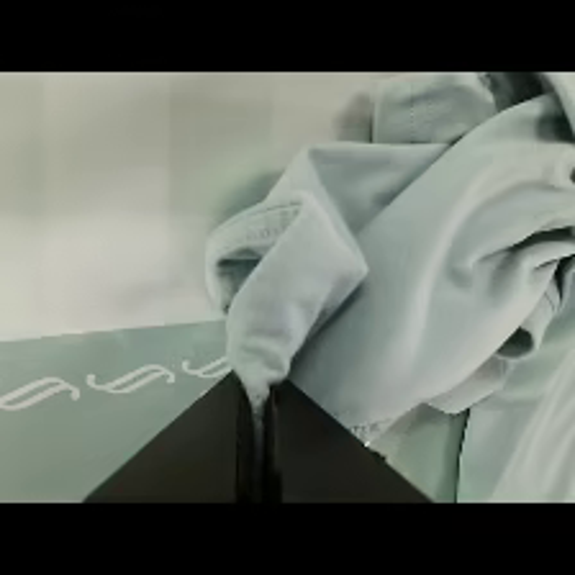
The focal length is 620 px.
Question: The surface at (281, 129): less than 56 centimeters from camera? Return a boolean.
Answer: true

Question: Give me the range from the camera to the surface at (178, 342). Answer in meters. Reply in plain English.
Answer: The surface at (178, 342) is at a depth of 0.22 meters.

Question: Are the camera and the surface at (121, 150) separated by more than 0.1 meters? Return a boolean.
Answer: true

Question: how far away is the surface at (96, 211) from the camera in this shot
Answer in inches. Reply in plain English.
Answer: From where the picture was taken, the surface at (96, 211) is about 8 inches away.

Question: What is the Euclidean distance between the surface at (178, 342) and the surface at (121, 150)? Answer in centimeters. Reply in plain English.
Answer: Straight-line distance, the surface at (178, 342) to the surface at (121, 150): 7 centimeters.

